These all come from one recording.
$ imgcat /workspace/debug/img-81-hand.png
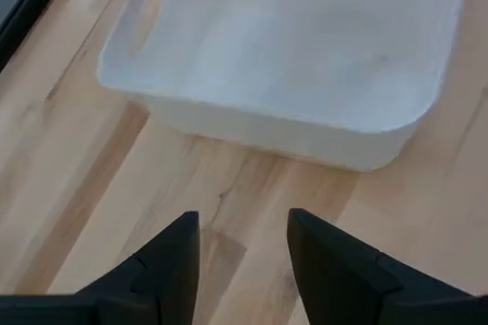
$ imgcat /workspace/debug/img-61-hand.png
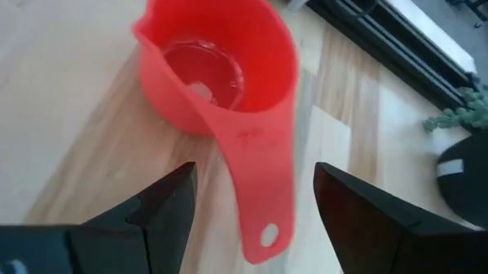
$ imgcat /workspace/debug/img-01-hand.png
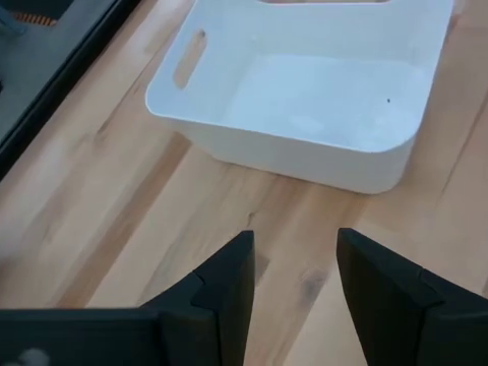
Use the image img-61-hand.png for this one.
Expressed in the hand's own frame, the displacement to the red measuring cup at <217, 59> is 2 cm left, 4 cm up and 7 cm forward.
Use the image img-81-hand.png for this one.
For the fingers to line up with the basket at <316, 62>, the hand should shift 7 cm right.
